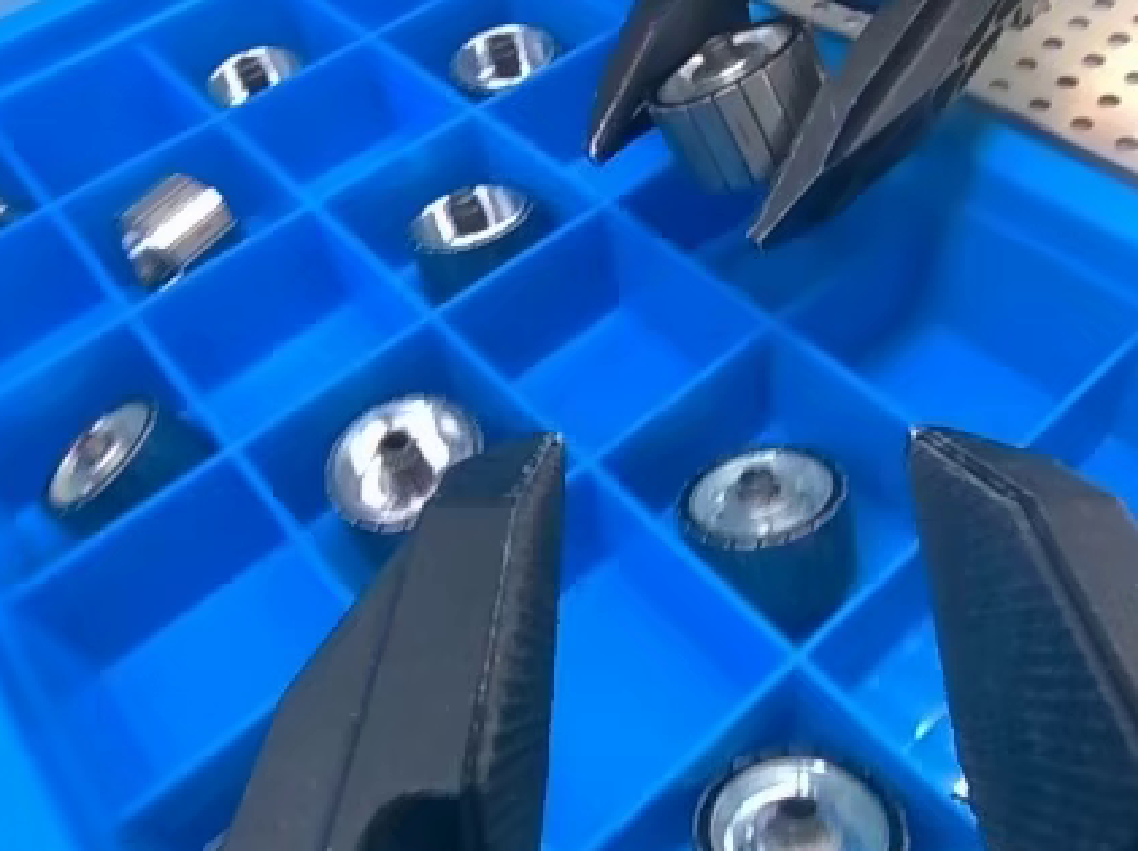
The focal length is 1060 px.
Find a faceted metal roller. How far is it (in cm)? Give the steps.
Pixel: (731, 109)
Edges: (684, 160), (812, 44)
Size in the image = sqrt((812 - 684)^2 + (160 - 44)^2) = 173 px
Physical size: about 3.4 cm
Depth = focal length * physical size / size in the image = 1060 * 3.4 / 173 = 20.8 cm
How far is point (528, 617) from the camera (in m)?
0.076
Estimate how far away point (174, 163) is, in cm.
29.4
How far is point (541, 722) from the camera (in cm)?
8.0
